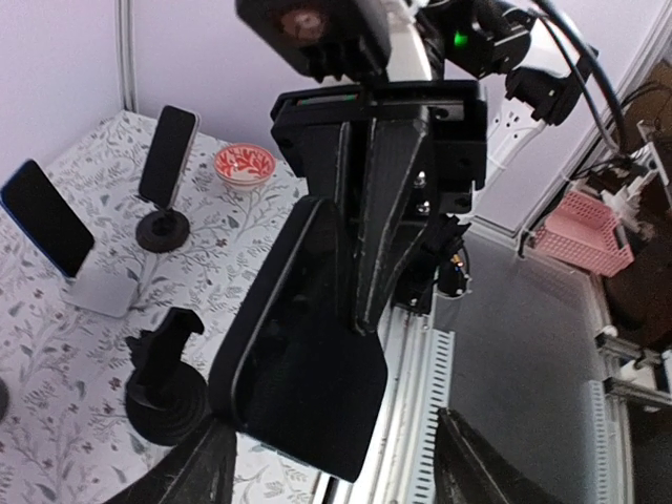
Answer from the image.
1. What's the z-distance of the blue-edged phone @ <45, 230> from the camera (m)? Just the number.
0.323
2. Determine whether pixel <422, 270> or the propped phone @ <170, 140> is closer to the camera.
propped phone @ <170, 140>
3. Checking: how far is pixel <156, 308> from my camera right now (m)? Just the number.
0.462
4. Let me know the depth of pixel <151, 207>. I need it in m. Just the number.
0.577
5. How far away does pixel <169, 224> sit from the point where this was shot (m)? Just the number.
0.549
